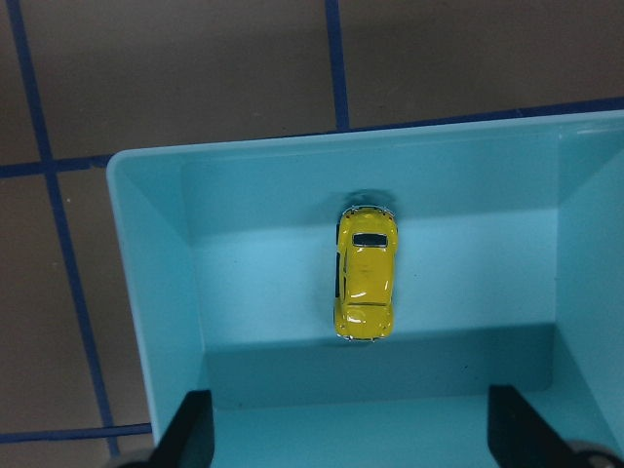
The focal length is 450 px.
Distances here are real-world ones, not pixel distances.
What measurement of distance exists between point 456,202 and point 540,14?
151 mm

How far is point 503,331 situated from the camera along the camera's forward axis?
0.382 meters

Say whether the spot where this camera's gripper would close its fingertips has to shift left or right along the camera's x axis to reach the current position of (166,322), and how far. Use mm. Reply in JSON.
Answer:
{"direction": "left", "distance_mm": 117}

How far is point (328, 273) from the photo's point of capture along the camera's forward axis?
0.375 m

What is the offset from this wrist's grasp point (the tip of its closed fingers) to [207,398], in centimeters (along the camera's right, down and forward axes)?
(-4.5, -0.7, -2.0)

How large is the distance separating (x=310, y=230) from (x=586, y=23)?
0.259 meters

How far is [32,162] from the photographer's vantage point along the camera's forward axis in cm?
36.7

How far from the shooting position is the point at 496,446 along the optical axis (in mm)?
139

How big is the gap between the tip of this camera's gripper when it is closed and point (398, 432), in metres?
0.235

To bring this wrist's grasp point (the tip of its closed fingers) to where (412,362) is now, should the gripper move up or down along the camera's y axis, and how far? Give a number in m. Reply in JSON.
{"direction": "down", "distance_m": 0.052}

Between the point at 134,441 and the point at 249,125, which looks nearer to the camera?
the point at 249,125

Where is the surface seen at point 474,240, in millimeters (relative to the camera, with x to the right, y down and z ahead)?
(130, 5, 367)

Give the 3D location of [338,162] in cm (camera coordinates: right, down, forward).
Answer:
(1.9, -5.6, 35.6)

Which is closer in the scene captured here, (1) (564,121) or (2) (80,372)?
(1) (564,121)

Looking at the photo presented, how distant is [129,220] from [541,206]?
306mm

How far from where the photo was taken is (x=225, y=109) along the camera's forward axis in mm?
353

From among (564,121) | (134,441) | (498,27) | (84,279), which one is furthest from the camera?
(134,441)

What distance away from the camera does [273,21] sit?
0.341 meters

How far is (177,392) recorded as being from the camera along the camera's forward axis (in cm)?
33.6

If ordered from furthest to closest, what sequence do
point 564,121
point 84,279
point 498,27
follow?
point 84,279 → point 498,27 → point 564,121

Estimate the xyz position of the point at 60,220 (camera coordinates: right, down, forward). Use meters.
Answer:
(-0.210, -0.011, 0.376)

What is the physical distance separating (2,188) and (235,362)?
9.49 inches

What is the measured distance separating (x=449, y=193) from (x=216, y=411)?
0.275 metres

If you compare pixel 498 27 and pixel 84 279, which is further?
pixel 84 279

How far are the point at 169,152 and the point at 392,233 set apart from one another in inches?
6.70

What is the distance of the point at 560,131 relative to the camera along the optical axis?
345mm

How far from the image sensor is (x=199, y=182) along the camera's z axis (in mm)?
362
